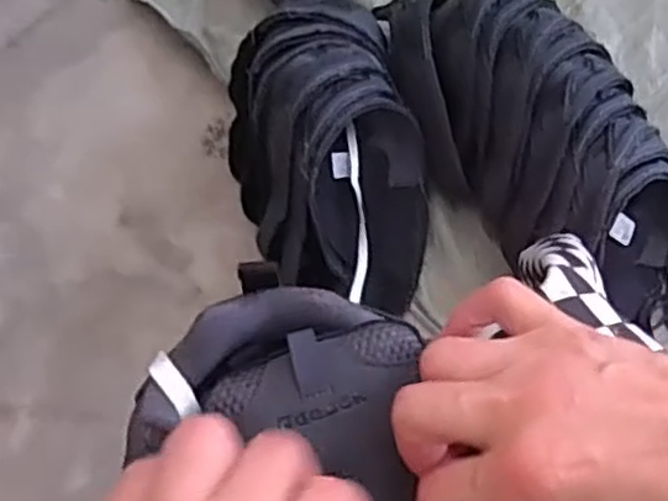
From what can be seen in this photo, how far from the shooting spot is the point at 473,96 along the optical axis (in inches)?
32.48

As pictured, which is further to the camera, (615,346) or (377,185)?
(377,185)

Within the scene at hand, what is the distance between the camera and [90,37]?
108.5cm

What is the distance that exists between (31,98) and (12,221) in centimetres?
16.1

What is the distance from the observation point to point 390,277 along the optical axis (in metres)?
0.854

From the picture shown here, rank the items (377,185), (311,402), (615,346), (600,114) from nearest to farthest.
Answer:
1. (615,346)
2. (311,402)
3. (600,114)
4. (377,185)

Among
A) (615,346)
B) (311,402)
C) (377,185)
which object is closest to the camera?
(615,346)

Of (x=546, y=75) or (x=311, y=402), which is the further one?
(x=546, y=75)

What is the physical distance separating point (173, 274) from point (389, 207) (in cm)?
25.2

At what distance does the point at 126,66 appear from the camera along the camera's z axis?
1056 millimetres

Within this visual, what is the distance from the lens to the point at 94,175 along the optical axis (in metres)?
1.006

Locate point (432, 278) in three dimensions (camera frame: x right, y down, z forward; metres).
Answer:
(0.110, 0.031, 0.866)

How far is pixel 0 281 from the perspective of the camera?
0.985 metres

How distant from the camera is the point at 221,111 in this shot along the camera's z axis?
1.003 meters

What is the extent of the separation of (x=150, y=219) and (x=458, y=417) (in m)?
0.747

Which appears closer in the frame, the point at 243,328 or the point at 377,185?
the point at 243,328

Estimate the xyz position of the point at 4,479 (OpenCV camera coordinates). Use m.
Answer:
(-0.327, 0.238, 0.903)

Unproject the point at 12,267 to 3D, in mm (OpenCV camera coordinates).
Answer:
(-343, 21, 986)

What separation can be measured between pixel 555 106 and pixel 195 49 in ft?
1.516

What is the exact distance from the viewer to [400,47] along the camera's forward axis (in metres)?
0.881

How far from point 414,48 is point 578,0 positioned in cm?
27.3

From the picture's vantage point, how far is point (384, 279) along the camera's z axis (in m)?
0.851

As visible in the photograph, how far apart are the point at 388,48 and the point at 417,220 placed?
20.1 cm
